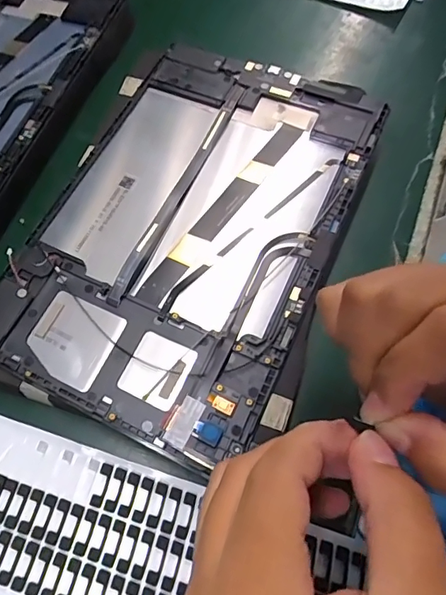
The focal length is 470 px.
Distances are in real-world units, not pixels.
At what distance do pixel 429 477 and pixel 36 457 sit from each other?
173 mm

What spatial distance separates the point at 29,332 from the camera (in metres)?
0.227

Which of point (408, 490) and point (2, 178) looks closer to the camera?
point (408, 490)

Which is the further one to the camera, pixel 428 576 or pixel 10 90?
pixel 10 90

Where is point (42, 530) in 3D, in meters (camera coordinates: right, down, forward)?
(-0.085, 0.108, 0.212)

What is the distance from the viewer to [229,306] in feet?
0.772

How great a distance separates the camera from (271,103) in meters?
0.297

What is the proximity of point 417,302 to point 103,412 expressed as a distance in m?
0.141

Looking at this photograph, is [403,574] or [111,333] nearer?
[403,574]

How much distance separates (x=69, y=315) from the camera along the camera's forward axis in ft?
0.761

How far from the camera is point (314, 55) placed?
36.1cm

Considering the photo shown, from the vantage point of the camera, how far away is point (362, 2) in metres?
0.377

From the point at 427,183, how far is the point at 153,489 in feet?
0.790

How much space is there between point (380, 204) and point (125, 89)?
0.585ft

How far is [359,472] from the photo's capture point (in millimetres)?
138

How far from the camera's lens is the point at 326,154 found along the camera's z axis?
0.284m

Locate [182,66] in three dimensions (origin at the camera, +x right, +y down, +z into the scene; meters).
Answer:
(-0.029, -0.152, 0.306)

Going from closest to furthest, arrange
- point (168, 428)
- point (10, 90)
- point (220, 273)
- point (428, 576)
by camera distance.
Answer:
point (428, 576) < point (168, 428) < point (220, 273) < point (10, 90)

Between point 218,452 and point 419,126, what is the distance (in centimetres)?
25.2

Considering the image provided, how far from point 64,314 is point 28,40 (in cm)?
22.1

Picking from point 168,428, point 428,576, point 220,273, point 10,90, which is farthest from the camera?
point 10,90

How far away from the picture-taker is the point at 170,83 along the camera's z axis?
29.9 centimetres

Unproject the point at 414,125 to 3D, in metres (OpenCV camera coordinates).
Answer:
(0.123, -0.114, 0.328)
